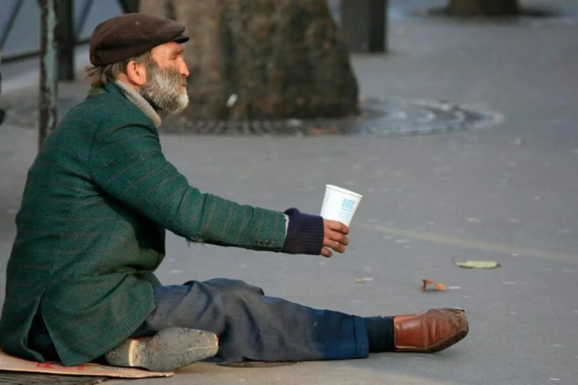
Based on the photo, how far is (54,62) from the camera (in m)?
16.5

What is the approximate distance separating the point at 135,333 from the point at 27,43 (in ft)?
61.9

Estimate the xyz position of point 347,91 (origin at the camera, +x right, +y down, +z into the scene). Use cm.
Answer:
(50, -86, 2394)

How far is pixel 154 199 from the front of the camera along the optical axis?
9.18 meters

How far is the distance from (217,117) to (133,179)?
1400 centimetres

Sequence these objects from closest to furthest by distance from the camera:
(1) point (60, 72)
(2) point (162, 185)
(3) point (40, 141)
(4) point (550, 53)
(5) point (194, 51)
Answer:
(2) point (162, 185)
(3) point (40, 141)
(5) point (194, 51)
(1) point (60, 72)
(4) point (550, 53)

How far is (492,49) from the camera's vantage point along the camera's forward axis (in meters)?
35.1

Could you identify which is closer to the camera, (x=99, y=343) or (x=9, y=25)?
(x=99, y=343)

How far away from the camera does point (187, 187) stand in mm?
9312

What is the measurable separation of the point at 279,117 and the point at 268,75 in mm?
395

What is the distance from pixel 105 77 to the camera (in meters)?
9.73

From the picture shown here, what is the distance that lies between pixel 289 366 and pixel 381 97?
17.0 m

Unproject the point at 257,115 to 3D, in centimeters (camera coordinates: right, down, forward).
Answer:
(-26, -64, 2328)

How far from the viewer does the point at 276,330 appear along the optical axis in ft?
32.4

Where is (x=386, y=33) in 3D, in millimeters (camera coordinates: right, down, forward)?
(1255, -2051, 36437)

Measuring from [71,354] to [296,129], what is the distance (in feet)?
43.9

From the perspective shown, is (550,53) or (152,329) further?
(550,53)

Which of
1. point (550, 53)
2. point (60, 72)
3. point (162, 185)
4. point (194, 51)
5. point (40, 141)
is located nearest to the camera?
point (162, 185)

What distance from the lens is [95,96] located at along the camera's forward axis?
9.69 metres

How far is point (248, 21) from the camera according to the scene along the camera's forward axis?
23.2m

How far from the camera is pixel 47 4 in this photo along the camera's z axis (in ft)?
53.4

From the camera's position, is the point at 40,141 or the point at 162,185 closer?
the point at 162,185

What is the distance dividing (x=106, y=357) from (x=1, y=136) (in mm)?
11892
